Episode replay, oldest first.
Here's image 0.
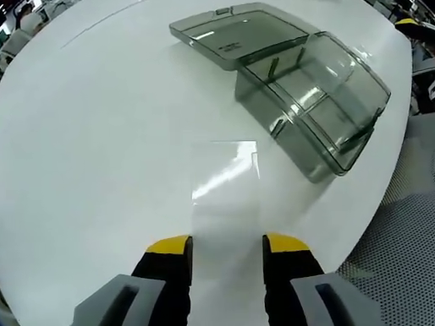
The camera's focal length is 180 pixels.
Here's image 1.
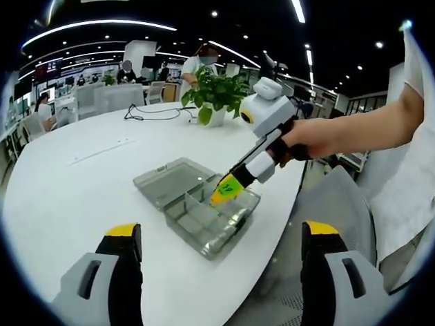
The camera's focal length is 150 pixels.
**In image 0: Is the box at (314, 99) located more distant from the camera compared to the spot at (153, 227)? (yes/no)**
yes

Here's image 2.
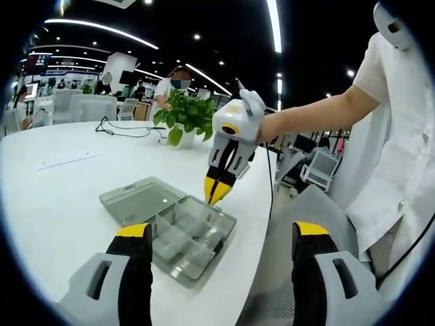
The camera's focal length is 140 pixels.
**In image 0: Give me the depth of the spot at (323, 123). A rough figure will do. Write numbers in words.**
sixteen centimetres

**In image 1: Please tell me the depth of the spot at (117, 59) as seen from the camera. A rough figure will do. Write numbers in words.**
three hundred forty-five centimetres

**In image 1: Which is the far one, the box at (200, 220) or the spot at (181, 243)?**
the box at (200, 220)

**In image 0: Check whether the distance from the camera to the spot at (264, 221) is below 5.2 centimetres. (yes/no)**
no

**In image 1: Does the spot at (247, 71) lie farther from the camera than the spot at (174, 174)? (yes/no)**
yes

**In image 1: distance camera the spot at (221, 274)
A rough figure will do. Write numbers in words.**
eighteen centimetres

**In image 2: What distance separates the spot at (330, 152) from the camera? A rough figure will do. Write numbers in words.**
one hundred ninety centimetres

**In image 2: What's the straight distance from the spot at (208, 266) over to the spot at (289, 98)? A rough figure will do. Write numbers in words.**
five hundred seventy-seven centimetres

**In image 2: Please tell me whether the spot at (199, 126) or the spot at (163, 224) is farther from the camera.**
the spot at (199, 126)

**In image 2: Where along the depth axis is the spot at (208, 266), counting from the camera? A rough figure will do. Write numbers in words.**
nineteen centimetres

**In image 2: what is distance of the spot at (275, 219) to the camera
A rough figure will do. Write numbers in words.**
thirty-six centimetres

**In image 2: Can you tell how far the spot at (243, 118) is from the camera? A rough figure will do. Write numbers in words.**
twenty centimetres

